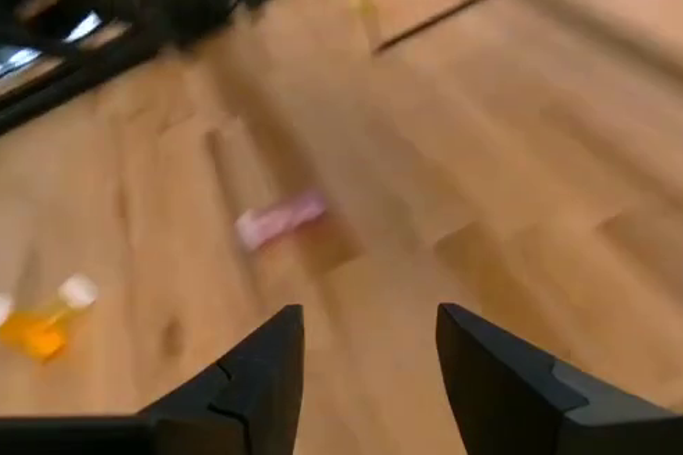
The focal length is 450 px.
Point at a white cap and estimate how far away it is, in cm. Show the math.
Location: (78, 292)
Edges: (66, 280), (91, 304)
Span in the image = √((91 − 66)² + (304 − 280)²) = 35 px
Physical span ≈ 2.7 cm
Depth = focal length × physical span ÷ span in the image = 450 × 2.7 ÷ 35 = 34.7 cm
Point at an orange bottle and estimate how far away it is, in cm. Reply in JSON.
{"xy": [31, 329], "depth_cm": 33.5}
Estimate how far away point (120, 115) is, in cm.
53.7
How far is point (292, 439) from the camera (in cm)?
9.0
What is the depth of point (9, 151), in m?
0.565
